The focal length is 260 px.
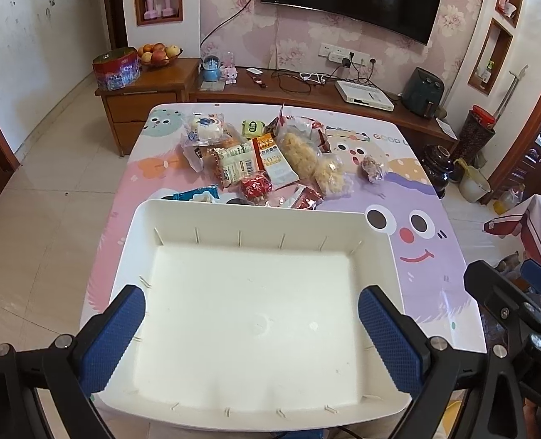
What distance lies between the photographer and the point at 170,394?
234 mm

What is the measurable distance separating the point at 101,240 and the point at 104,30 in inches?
124.45

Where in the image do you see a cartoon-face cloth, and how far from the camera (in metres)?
(417,250), 0.403 metres

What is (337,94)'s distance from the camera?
4.418ft

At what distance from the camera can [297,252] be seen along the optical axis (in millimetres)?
371

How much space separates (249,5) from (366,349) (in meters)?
1.628

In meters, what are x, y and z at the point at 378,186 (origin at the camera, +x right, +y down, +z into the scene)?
(0.219, -0.065, 0.482)

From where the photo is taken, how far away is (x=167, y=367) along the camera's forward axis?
253 mm

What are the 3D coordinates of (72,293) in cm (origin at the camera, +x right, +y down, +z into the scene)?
(-88.0, 34.0, 86.0)

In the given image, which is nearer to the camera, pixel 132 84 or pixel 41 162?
pixel 132 84

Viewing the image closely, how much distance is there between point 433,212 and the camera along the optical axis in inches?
18.27

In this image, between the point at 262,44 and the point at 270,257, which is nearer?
the point at 270,257

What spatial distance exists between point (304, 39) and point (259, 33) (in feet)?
0.908

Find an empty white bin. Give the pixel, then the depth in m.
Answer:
(379, 241), 0.315 m

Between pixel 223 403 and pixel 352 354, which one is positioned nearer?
pixel 223 403

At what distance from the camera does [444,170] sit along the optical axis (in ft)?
4.137

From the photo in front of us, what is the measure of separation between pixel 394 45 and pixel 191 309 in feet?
5.971

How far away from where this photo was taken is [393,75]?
1.429 meters

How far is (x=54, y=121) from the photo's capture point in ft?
5.050
